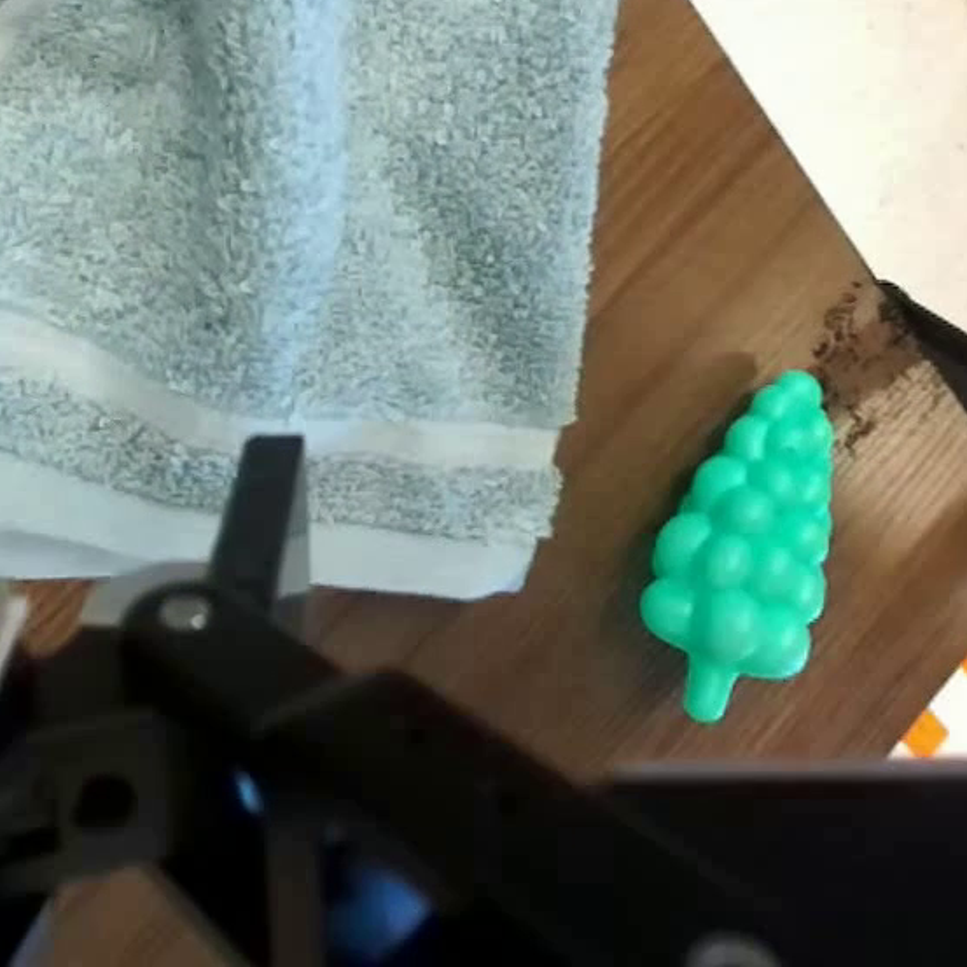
Ignore everything else; how wide is the grape toy? Report lengths in inches. Tell me briefly.
I'd put it at 1.5 inches.
Roughly how long would you say the grape toy is? Report lengths in inches. Tell me briefly.
Looks like 3.3 inches.
For this image, determine the depth of the grape toy. Report lengths in inches. Tell me briefly.
Maybe 11.2 inches.
